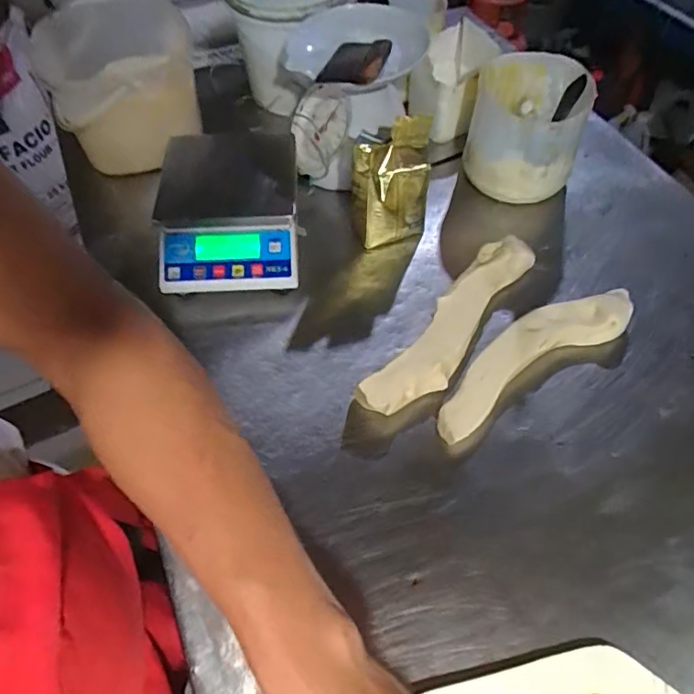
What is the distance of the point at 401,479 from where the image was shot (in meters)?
0.592

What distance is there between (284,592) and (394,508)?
30.1cm

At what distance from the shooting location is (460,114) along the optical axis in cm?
87.9

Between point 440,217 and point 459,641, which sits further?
point 440,217

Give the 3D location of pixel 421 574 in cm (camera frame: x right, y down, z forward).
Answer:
(7.3, 22.1, 53.6)

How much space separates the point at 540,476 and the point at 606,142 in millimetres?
591

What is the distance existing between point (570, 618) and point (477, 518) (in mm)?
118

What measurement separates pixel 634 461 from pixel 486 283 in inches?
10.83

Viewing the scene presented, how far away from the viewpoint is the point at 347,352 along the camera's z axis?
692mm

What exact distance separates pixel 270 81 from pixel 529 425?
68.4cm

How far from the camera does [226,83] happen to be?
39.55 inches

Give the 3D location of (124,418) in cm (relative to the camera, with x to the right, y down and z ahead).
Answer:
(-12.5, 4.0, 30.9)

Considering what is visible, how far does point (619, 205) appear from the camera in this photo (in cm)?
80.6

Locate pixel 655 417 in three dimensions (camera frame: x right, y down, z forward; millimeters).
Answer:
(343, 79, 613)

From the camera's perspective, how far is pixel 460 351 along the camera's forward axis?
66.0 cm

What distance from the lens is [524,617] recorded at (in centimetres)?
50.8

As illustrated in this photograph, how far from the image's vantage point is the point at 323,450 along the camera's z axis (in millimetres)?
613

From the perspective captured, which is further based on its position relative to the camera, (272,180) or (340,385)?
(272,180)

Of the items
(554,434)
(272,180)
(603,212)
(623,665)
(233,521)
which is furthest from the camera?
(603,212)

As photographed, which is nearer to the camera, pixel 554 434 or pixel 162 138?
pixel 554 434

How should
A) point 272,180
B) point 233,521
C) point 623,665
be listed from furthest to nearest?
point 272,180
point 623,665
point 233,521

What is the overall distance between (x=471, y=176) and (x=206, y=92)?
1.748 feet

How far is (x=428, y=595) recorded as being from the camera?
526 mm
